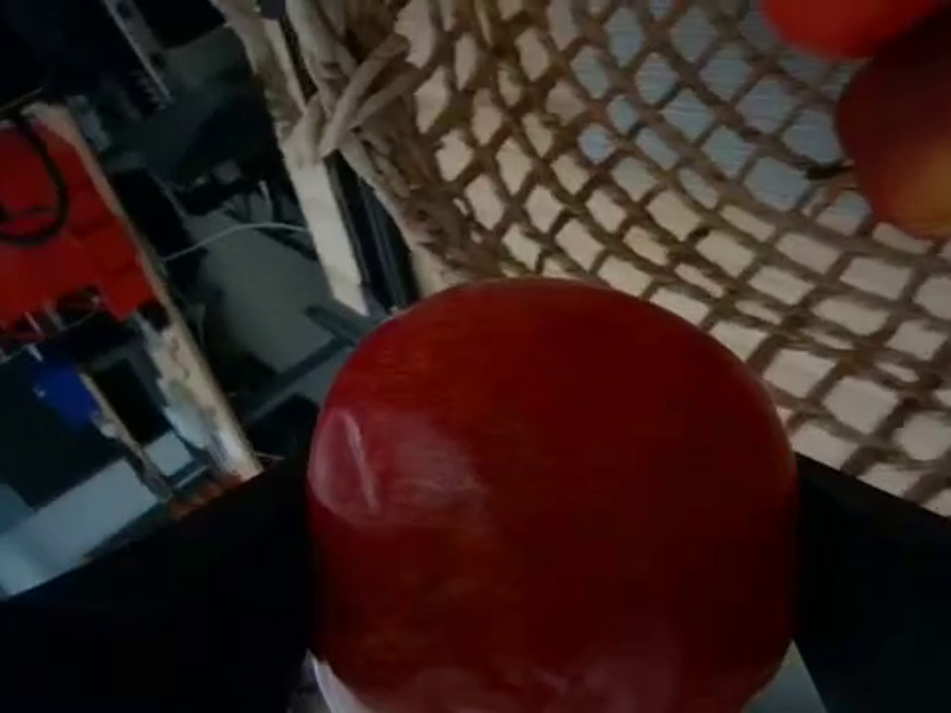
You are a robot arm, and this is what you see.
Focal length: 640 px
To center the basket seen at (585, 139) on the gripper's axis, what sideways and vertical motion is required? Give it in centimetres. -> Move 2.7 cm right and 5.2 cm up.
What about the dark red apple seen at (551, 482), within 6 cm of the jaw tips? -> Yep.
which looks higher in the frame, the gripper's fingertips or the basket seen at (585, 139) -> The basket seen at (585, 139) is higher in the frame.
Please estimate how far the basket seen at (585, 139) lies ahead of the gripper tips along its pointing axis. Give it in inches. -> 7.7 in or so.
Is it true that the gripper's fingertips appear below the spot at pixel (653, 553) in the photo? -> Nope.
